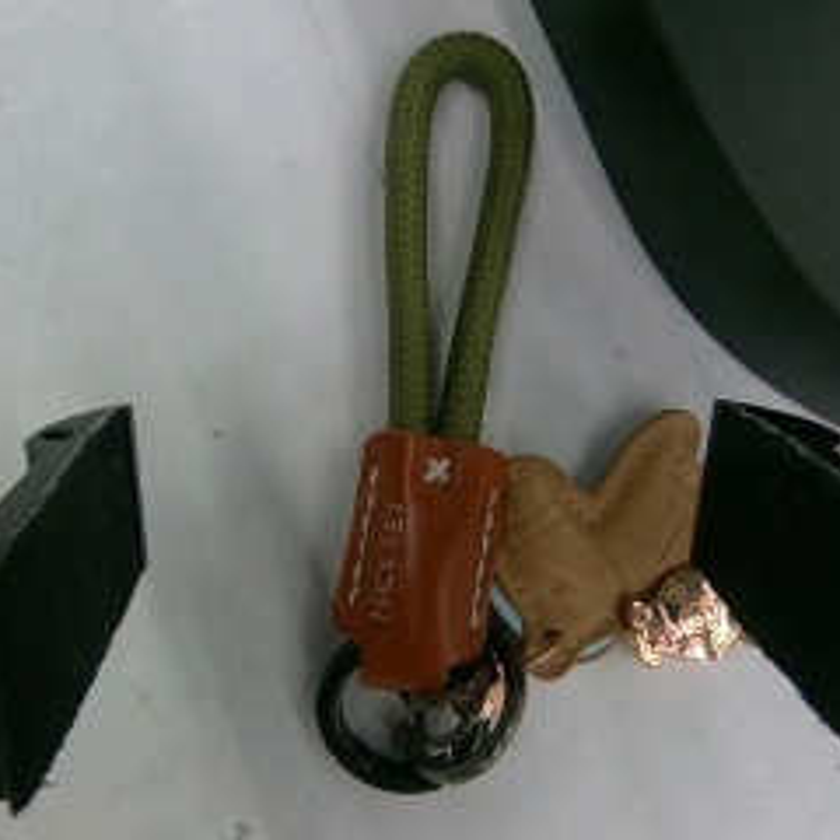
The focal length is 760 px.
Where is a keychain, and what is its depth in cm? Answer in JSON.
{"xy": [428, 649], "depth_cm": 11.2}
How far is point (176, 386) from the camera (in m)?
0.126
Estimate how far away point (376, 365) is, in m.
0.127
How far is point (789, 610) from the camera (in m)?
0.077
